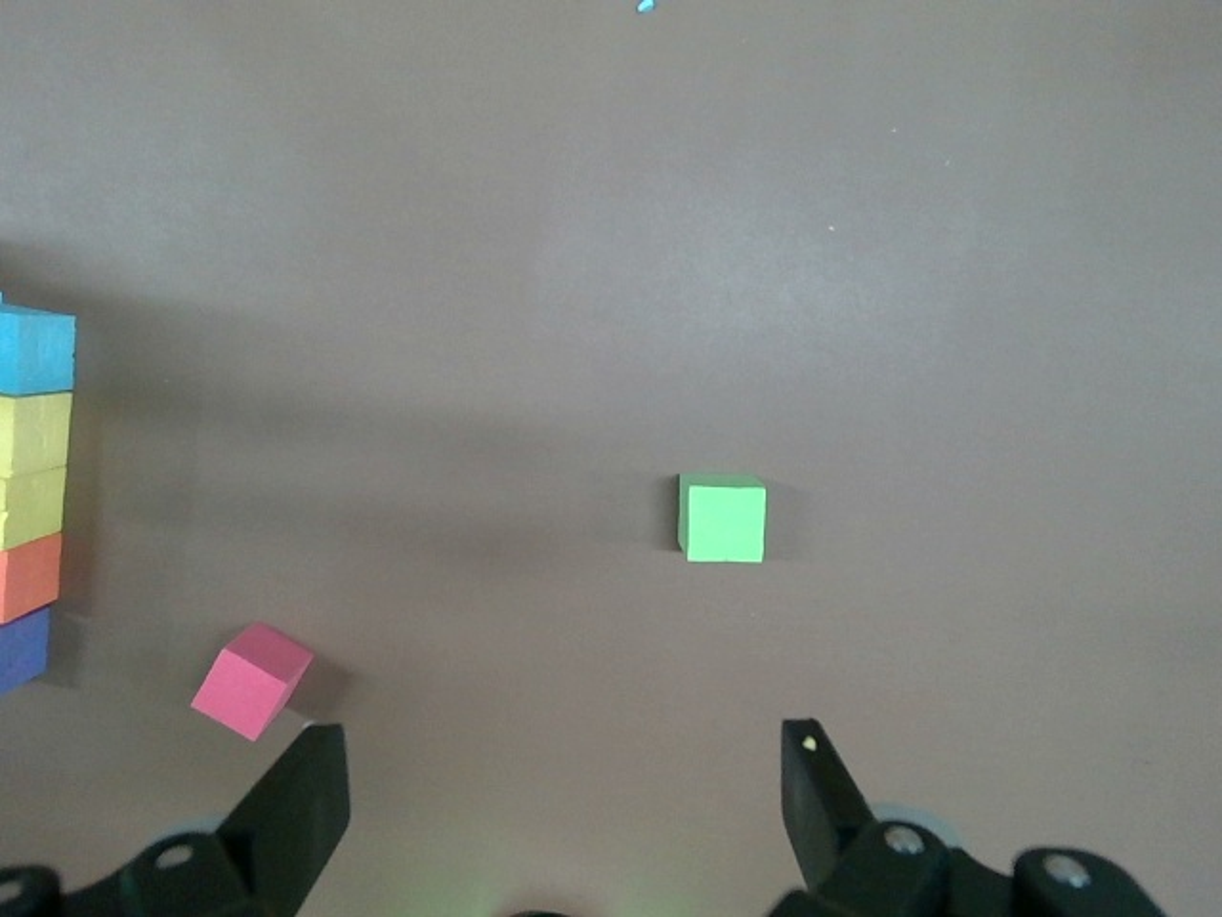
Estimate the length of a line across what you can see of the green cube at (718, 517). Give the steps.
True size ≈ 6.4 cm
Edge pixels: (680, 516), (764, 519)
Size in the image = sqrt((764 - 680)^2 + (519 - 516)^2) = 84 px
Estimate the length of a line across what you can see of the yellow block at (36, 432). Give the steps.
True size ≈ 6.1 cm
Edge pixels: (36, 396), (36, 470)
Size in the image = 470 - 396 = 74 px
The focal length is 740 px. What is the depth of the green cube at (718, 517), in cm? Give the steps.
Depth = focal length * true size / size in the image = 740 * 6.4 / 84 = 56.4 cm
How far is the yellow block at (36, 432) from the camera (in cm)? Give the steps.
Depth = focal length * true size / size in the image = 740 * 6.1 / 74 = 61.0 cm
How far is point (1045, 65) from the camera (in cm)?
56.5
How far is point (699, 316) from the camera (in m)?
0.599
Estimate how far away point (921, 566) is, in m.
0.632
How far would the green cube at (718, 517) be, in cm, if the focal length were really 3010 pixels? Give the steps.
Depth = focal length * true size / size in the image = 3010 * 6.4 / 84 = 229.3 cm
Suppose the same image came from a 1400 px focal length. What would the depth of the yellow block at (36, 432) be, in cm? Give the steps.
Depth = focal length * true size / size in the image = 1400 * 6.1 / 74 = 115.4 cm
